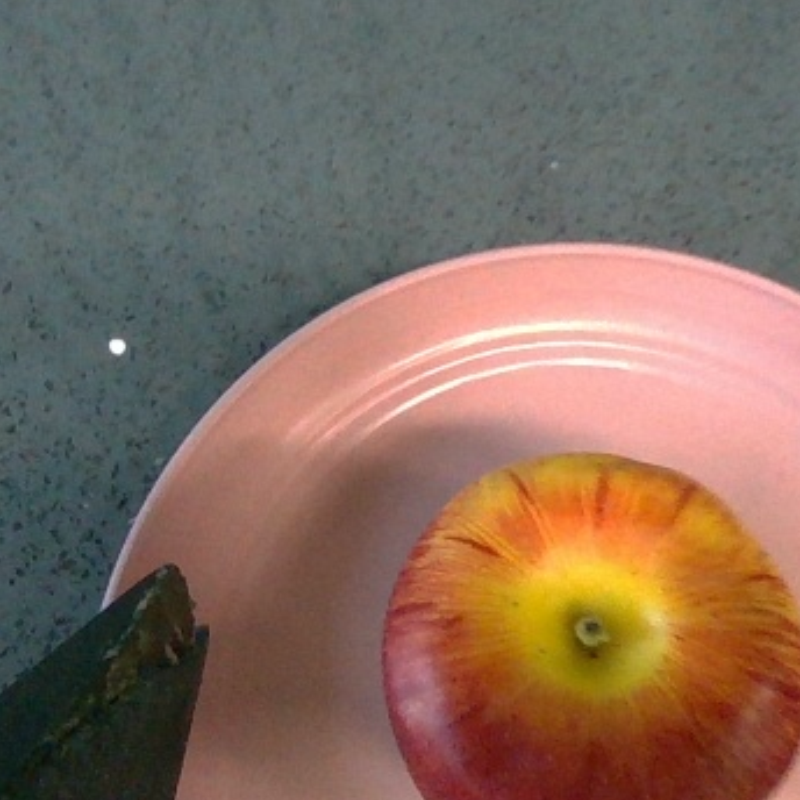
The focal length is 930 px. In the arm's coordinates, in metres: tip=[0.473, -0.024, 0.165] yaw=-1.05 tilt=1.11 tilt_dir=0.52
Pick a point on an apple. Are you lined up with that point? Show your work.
Apple: at (598, 677)
Going straight down, the gripper lands at: (534, 682)
Error right in the image ≈ 0.009 m
Error up in the image ≈ 0.002 m
Image right, in the arm's axes = (cos(yaw), sin(yaw)) = (cos(-1.05), sin(-1.05)) = (0.498, -0.867)
Image up, in the arm's axes = (-sin(yaw), cos(yaw)) = (0.867, 0.498)
Move = error right × image right + error up × image up = 0.009 × (0.498, -0.867) + 0.002 × (0.867, 0.498) = (0.006, -0.007) m
Target = tip + move = (0.473, -0.024) + (0.006, -0.007) = (0.479, -0.031) m
Distance to move = √(0.006² + (-0.007)²) = 0.009 m
Lined up (within 0.02 m)? 0.009 < 0.02, so yes
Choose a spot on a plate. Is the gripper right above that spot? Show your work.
Plate: at (489, 359)
Going straight down, the gripper lands at: (534, 682)
Error right in the image ≈ -0.005 m
Error up in the image ≈ 0.093 m
Image right, in the arm's axes = (cos(yaw), sin(yaw)) = (cos(-1.05), sin(-1.05)) = (0.498, -0.867)
Image up, in the arm's axes = (-sin(yaw), cos(yaw)) = (0.867, 0.498)
Move = error right × image right + error up × image up = -0.005 × (0.498, -0.867) + 0.093 × (0.867, 0.498) = (0.078, 0.051) m
Target = tip + move = (0.473, -0.024) + (0.078, 0.051) = (0.551, 0.027) m
Distance to move = √(0.078² + 0.051²) = 0.093 m
Lined up (within 0.02 m)? 0.093 ≥ 0.02, so no
